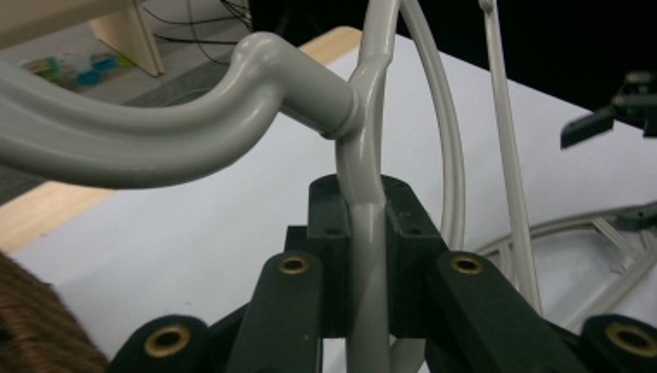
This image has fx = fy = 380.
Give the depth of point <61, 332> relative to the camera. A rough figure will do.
26 cm
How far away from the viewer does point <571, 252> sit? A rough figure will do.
38 cm
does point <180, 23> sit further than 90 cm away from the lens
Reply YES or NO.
YES
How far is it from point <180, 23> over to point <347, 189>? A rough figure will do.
242 cm
